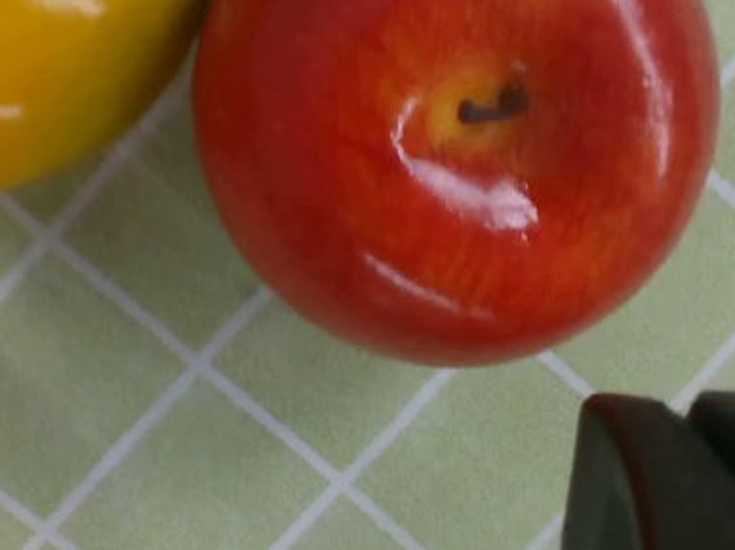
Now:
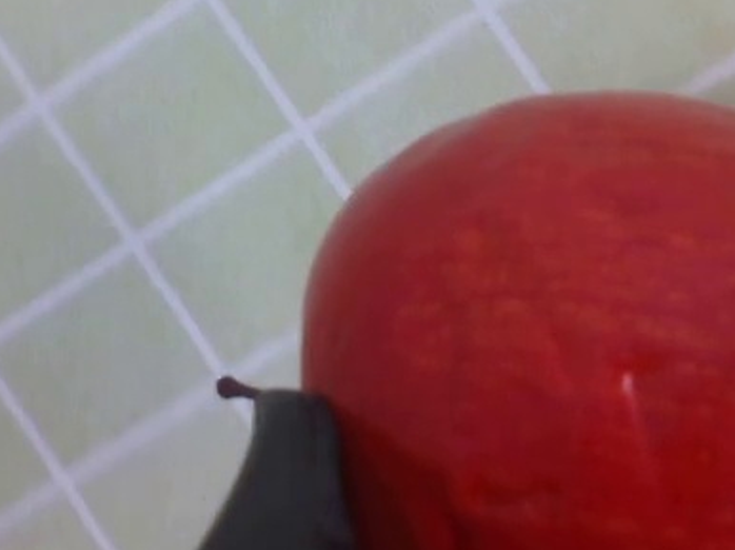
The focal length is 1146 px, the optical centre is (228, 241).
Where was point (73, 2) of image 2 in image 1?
out of view
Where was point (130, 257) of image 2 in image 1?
out of view
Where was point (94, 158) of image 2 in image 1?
out of view
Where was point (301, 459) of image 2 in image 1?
on the gripper
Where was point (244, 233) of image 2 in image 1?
out of view
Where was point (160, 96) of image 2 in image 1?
out of view
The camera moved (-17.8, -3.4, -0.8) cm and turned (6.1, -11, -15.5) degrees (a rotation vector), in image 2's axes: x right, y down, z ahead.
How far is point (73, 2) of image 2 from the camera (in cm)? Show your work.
Same point in image 1: out of view, so can't triangulate
Depth ≈ 27.1 cm
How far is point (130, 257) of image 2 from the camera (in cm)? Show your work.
Same point in image 1: out of view, so can't triangulate
Depth ≈ 27.3 cm
